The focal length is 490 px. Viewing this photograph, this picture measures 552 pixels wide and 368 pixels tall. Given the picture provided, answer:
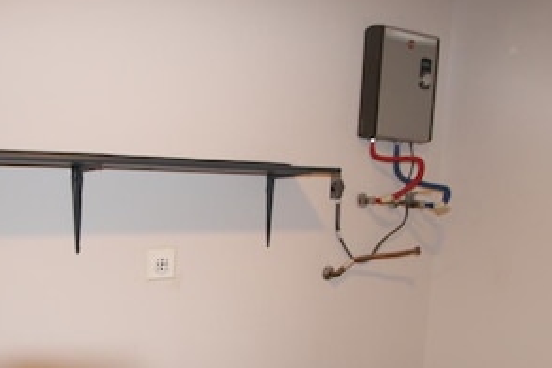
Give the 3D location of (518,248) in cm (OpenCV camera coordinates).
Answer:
(92, 28, 222)

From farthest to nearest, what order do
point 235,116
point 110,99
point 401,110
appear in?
point 401,110 → point 235,116 → point 110,99

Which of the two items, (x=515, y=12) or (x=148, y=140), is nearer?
(x=148, y=140)

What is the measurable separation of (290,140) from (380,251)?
672 millimetres

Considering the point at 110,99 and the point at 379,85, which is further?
the point at 379,85

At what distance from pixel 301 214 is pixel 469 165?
0.83 m

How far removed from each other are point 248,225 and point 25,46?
96cm

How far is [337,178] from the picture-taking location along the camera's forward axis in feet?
6.68

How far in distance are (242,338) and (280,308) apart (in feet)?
0.65

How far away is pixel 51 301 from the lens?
54.7 inches

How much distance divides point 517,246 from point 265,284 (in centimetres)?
104

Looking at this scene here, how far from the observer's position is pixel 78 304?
144cm

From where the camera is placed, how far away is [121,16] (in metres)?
1.56

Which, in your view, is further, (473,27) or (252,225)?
(473,27)

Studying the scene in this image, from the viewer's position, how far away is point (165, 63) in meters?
1.65

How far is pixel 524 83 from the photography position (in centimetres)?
227

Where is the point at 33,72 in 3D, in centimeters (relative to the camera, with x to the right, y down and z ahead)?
(-72, -33, 138)

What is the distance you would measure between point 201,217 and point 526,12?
1522 millimetres

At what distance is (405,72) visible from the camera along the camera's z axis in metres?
2.20

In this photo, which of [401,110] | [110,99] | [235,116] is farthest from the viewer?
[401,110]

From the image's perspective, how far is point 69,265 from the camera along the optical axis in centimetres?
143

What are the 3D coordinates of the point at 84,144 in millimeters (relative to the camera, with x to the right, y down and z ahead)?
(-601, -124, 1466)

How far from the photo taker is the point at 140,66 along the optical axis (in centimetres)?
159
